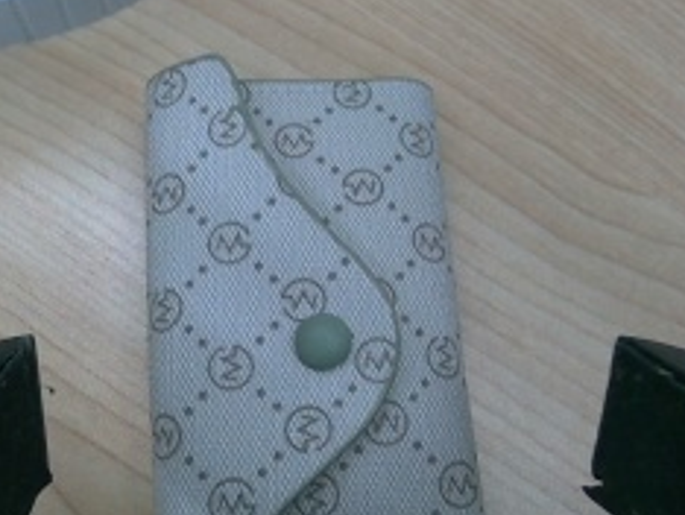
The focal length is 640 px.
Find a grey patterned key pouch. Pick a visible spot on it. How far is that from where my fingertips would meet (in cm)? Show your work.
Where the fingertips would meet: at (315, 358), depth ≈ 11.2 cm
Grey patterned key pouch: at (314, 460), depth ≈ 11.3 cm
Forward = object depth - fingertip depth = 11.3 - 11.2 = 0.1 cm
Right of the fingertips ≈ 0.0 cm
Down from the fingertips ≈ 1.8 cm
Distance = √(forward² + right² + down²) = √(0.1² + 0.0² + 1.8²) = 1.8 cm
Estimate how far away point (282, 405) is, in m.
0.115
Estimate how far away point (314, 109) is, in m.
0.137
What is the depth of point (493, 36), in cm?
16.3
